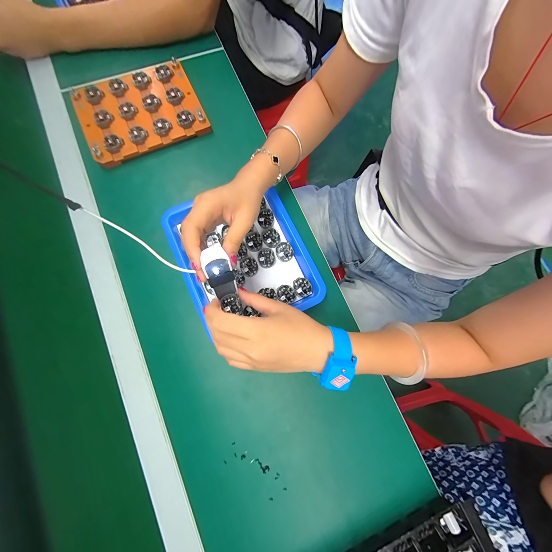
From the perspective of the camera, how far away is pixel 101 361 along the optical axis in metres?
1.19

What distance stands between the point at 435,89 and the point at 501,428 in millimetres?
967

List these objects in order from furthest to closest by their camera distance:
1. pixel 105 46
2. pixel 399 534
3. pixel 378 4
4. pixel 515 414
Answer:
pixel 515 414 → pixel 105 46 → pixel 399 534 → pixel 378 4

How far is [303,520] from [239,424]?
0.455 ft

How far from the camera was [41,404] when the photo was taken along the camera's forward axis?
98.7 cm

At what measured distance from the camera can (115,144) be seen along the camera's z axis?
37.5 centimetres

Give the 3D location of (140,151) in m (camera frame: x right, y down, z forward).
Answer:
(-0.217, -0.199, 0.382)

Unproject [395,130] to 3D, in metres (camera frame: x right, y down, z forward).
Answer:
(0.131, -0.159, 0.262)

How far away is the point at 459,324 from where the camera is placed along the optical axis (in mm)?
293

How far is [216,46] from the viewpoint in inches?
17.50

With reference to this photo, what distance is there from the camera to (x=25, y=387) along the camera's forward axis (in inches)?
38.39

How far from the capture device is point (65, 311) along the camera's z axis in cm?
112.6

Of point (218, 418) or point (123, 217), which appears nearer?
point (218, 418)

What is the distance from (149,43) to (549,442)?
1715mm

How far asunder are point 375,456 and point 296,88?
2.863 feet

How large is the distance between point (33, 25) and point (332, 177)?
3.748ft

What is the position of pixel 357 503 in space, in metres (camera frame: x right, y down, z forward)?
(0.107, 0.300, 0.316)

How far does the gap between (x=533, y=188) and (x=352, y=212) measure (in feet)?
0.94

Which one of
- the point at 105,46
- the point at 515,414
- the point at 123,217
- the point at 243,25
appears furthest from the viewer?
the point at 515,414

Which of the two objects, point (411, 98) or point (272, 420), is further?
point (272, 420)

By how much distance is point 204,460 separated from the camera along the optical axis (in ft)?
1.01

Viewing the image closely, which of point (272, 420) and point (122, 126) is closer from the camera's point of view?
point (272, 420)

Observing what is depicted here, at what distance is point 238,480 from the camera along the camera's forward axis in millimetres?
303
